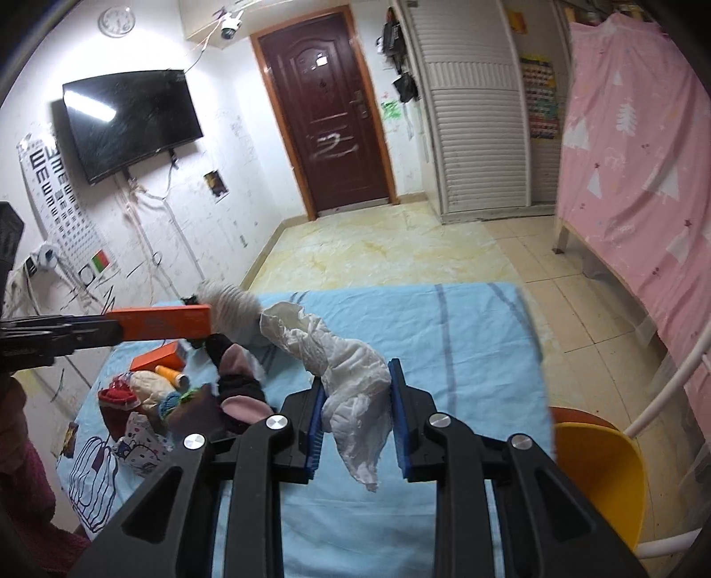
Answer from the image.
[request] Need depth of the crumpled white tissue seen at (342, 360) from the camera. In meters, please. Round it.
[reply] 0.10 m
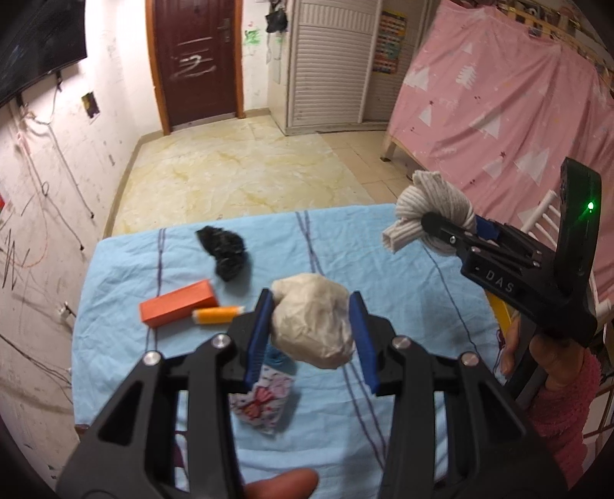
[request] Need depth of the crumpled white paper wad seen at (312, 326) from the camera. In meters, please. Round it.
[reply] 0.10 m
